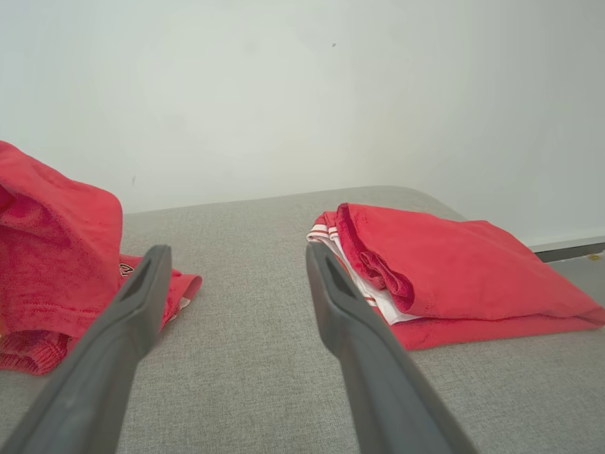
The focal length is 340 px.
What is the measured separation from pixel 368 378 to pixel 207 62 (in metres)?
0.599

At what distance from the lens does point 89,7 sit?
484 mm

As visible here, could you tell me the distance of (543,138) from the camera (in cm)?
75.6

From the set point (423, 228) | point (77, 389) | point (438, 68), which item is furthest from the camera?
point (438, 68)

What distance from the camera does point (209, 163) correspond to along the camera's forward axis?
2.061 ft

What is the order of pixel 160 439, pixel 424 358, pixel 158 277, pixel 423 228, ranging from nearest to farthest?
pixel 158 277 → pixel 160 439 → pixel 424 358 → pixel 423 228

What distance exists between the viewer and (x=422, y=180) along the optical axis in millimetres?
741

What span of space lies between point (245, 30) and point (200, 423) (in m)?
0.564

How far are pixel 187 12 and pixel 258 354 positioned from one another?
1.733 ft

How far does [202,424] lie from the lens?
0.210 m

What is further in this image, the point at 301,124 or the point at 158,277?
the point at 301,124

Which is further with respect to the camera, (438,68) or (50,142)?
(438,68)

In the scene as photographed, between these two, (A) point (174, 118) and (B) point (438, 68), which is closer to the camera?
(A) point (174, 118)

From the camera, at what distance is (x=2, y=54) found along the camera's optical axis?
0.476m

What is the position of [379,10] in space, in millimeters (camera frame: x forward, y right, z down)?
(586, 124, -351)

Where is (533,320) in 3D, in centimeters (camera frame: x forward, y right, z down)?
(29.5, 18.5, 7.6)

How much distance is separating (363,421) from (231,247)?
1.072ft

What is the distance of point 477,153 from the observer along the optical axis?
29.15 inches

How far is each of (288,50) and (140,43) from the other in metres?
0.241

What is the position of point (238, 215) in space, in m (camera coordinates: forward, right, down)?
(0.462, -0.087, -0.016)

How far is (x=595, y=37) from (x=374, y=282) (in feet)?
2.363

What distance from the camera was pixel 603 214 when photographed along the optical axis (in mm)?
887

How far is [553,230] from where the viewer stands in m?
0.873
